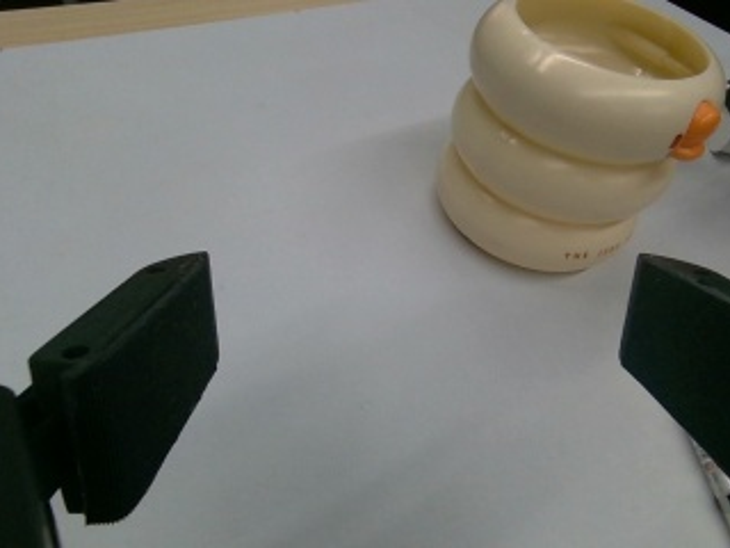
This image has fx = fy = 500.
[INFO] viewer distance to point 295,108: 29.8 cm.
[INFO] point 562,405 depth (from camera): 19.0 cm.
[INFO] point 299,409 camera distance: 17.6 cm.
